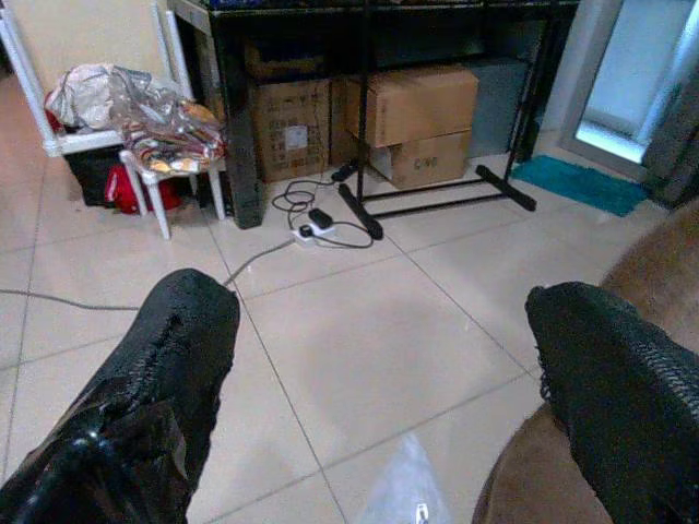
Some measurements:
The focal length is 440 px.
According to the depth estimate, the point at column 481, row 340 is 1.18 m from the camera.
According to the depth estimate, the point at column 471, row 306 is 1.28 m from the camera.
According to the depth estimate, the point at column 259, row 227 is 1.59 m from the camera.
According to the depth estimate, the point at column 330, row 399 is 1.03 m from the camera.
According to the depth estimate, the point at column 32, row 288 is 1.33 m from the camera.
